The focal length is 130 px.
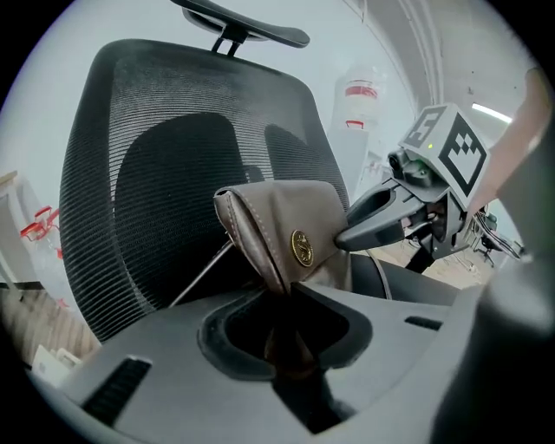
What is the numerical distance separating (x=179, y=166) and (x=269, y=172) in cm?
10.8

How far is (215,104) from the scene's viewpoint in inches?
5.20

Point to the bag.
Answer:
[286,231]

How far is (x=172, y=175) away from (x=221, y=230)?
70 millimetres

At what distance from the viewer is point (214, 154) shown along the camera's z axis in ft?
0.409

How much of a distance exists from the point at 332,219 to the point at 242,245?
10.7 cm

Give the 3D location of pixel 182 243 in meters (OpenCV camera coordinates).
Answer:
(-0.082, 0.020, 0.096)

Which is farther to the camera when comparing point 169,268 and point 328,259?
point 328,259

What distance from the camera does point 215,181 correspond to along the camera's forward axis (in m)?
0.123

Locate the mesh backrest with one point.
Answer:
[130,174]

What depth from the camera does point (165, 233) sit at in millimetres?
89

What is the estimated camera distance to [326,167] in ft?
0.854

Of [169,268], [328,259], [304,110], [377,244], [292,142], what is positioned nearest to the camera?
[169,268]

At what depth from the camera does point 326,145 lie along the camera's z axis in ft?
0.929

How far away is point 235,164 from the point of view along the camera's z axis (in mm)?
140

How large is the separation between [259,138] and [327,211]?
137 mm

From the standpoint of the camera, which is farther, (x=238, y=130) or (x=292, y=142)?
(x=292, y=142)

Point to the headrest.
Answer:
(244, 22)

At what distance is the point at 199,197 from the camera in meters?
0.110

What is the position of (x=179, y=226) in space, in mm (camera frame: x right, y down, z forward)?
(-85, 6, 97)
